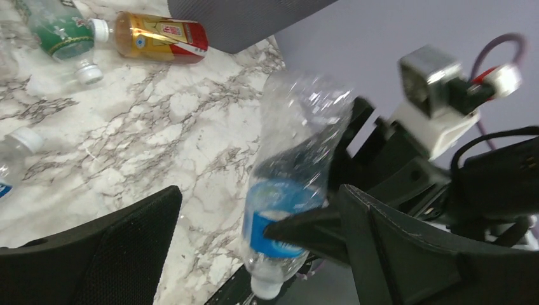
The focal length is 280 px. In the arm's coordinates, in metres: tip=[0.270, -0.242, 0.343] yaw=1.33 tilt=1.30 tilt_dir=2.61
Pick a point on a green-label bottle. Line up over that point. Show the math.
Green-label bottle: pixel (54, 21)
Where the gripper would land: (85, 221)
Gap right in the picture ≈ -0.087 m
Gap up in the picture ≈ 0.229 m
Picture right, in the arm's axes = (cos(yaw), sin(yaw)) = (cos(1.33), sin(1.33)) = (0.238, 0.971)
Picture up, in the arm's axes = (-sin(yaw), cos(yaw)) = (-0.971, 0.238)
Move = gap right × picture right + gap up × picture up = -0.087 × (0.238, 0.971) + 0.229 × (-0.971, 0.238) = (-0.243, -0.030) m
New position = tip + move = (0.270, -0.242) + (-0.243, -0.030) = (0.027, -0.272) m
Distance to move = √((-0.243)² + (-0.030)²) = 0.245 m
Already lined up (within 0.02 m)? 0.245 ≥ 0.02, so no
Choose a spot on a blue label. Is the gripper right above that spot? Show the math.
Blue label: pixel (279, 198)
Where the gripper would land: (85, 221)
Gap right in the picture ≈ 0.051 m
Gap up in the picture ≈ 0.004 m
Picture right, in the arm's axes = (cos(yaw), sin(yaw)) = (cos(1.33), sin(1.33)) = (0.238, 0.971)
Picture up, in the arm's axes = (-sin(yaw), cos(yaw)) = (-0.971, 0.238)
Move = gap right × picture right + gap up × picture up = 0.051 × (0.238, 0.971) + 0.004 × (-0.971, 0.238) = (0.008, 0.050) m
New position = tip + move = (0.270, -0.242) + (0.008, 0.050) = (0.278, -0.192) m
Distance to move = √(0.008² + 0.050²) = 0.051 m
Lined up (within 0.02 m)? 0.051 ≥ 0.02, so no
